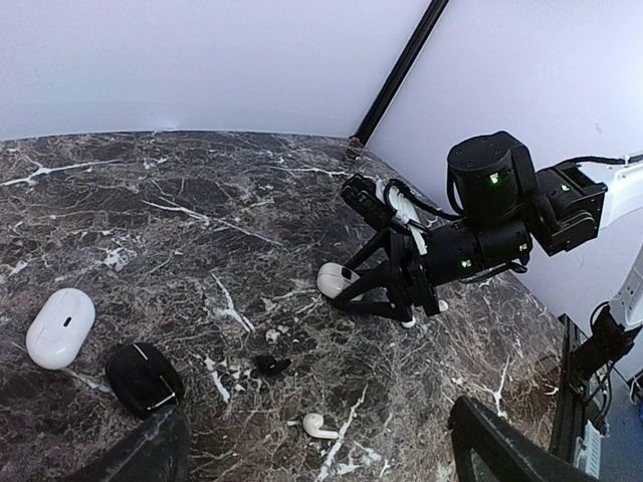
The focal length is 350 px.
sideways offset of the white charging case at pixel (58, 330) from fingertips (inches; count right as positive): -6.8
the white charging case at pixel (58, 330) distance along gripper axis (inches): 3.1
the white earbud at pixel (313, 421) fingertip range (inches): 6.4
